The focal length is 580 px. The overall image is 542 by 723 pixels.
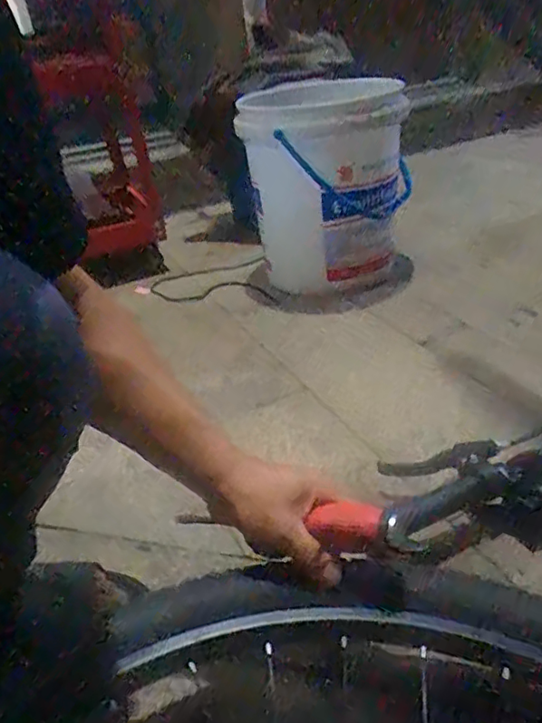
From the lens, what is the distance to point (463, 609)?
409mm

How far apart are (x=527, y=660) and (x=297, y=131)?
0.905m

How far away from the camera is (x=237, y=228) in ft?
4.058

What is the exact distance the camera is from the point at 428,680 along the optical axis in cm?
41.9

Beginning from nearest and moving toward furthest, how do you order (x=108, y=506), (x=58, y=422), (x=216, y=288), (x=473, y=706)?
(x=58, y=422) < (x=473, y=706) < (x=108, y=506) < (x=216, y=288)

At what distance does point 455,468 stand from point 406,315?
0.423 meters

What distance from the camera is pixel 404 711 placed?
42.7 centimetres

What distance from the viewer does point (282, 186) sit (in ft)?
3.981

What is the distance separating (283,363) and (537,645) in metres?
0.556

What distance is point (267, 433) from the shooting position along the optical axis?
75.0cm

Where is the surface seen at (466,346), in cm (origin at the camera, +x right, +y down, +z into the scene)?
(33.4, -2.6, 98.6)

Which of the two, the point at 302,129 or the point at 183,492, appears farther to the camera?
the point at 302,129

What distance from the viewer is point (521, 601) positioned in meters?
0.414

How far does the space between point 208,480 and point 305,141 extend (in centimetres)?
76.4

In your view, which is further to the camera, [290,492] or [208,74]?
[208,74]

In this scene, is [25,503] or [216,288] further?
[216,288]

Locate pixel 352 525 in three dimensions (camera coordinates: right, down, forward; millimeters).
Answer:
(59, 118, 416)

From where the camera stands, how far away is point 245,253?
119.0cm

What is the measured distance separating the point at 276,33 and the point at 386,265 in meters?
0.586

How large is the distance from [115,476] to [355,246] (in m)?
0.616

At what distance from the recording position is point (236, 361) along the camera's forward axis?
903mm

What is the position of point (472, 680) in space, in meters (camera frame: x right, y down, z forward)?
(0.143, 0.226, 0.408)

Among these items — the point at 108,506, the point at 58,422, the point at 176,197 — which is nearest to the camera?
the point at 58,422
